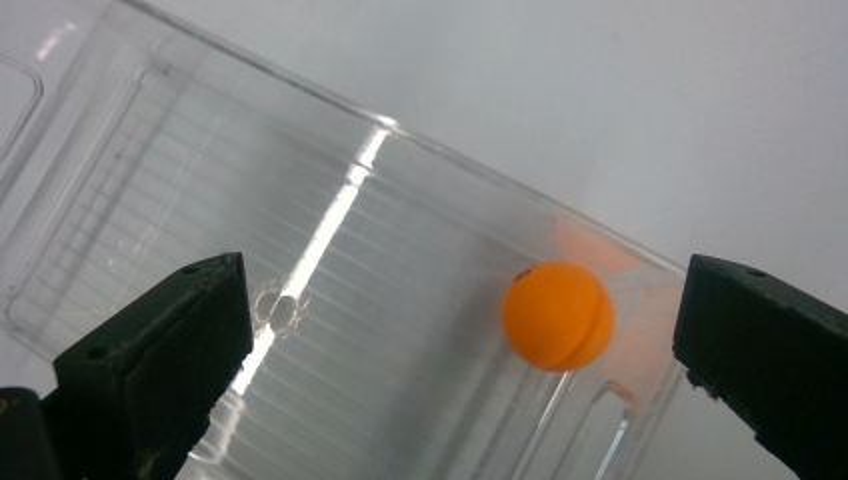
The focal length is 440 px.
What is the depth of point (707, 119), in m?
0.191
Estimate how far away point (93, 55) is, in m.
0.230
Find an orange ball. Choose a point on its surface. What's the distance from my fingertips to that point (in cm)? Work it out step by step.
Where the fingertips would meet: pixel (461, 268), depth ≈ 11.4 cm
Orange ball: pixel (557, 305), depth ≈ 14.8 cm
Forward = object depth − fingertip depth = 14.8 − 11.4 = 3.4 cm
Right of the fingertips ≈ 3.6 cm
Down from the fingertips ≈ 1.5 cm
Straight-line distance = √(forward² + right² + down²) = √(3.4² + 3.6² + 1.5²) = 5.2 cm
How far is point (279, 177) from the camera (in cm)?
20.9
